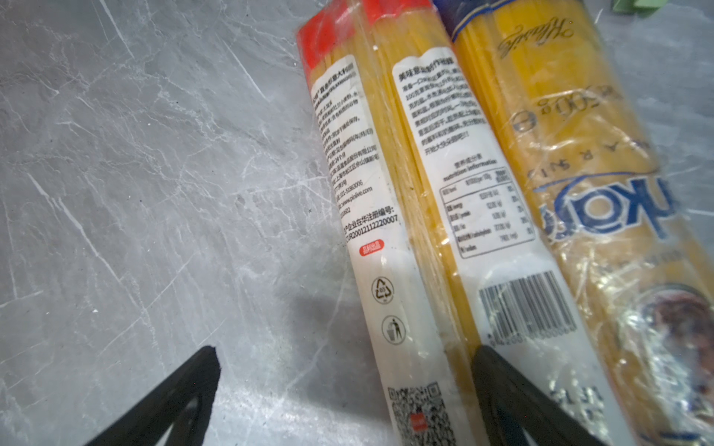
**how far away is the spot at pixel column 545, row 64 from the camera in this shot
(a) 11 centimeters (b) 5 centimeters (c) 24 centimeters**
a

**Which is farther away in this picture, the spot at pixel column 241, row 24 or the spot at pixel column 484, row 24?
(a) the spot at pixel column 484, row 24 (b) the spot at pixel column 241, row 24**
b

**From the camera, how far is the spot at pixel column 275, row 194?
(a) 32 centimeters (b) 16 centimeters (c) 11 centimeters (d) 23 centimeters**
b

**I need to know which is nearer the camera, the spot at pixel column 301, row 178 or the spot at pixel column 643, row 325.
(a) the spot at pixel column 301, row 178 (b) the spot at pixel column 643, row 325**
b

